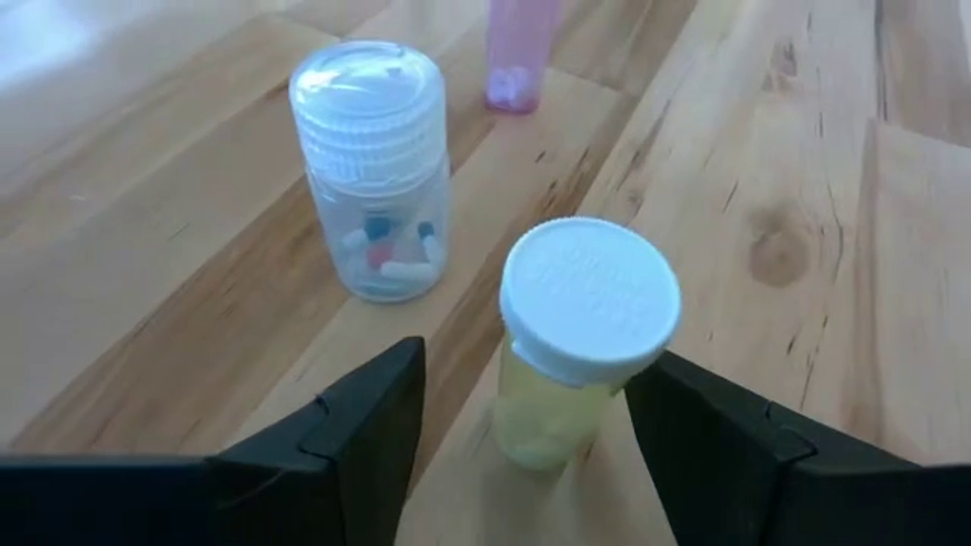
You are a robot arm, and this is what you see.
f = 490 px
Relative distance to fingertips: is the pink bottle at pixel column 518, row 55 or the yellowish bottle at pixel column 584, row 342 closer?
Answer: yellowish bottle
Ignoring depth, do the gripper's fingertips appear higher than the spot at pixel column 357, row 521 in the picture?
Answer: yes
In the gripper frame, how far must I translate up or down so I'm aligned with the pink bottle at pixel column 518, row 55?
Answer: 7.0 cm up
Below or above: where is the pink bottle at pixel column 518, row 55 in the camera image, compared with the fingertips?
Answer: above
